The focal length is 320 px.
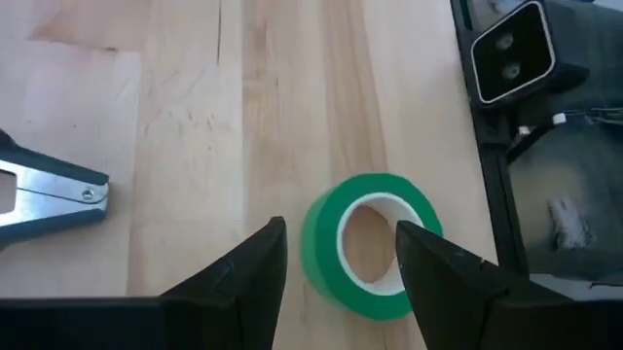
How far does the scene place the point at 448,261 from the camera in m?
0.074

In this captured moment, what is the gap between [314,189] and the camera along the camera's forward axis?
198mm

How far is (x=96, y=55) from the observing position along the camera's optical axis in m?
0.172

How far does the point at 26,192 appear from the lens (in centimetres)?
13.4

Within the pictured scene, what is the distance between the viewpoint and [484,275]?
0.220ft

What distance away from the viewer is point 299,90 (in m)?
0.210

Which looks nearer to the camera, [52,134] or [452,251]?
[452,251]

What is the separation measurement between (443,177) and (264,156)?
13.3 cm

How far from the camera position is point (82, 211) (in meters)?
0.140

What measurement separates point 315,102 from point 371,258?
0.352 feet

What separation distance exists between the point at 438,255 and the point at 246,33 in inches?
7.40

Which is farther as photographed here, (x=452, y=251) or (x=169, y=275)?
(x=169, y=275)

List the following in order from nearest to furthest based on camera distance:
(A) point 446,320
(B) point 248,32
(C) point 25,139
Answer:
(A) point 446,320
(C) point 25,139
(B) point 248,32

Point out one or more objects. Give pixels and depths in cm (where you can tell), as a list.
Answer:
- green tape ring (370, 242)
- metal-jawed stapler remover (49, 194): 13.7 cm

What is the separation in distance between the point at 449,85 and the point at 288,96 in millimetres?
138

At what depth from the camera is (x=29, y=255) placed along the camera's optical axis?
0.472 feet

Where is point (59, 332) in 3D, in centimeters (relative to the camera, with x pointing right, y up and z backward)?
(-3.0, -1.8, -3.6)

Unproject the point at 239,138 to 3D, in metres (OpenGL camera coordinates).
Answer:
(-0.045, 0.024, -0.189)
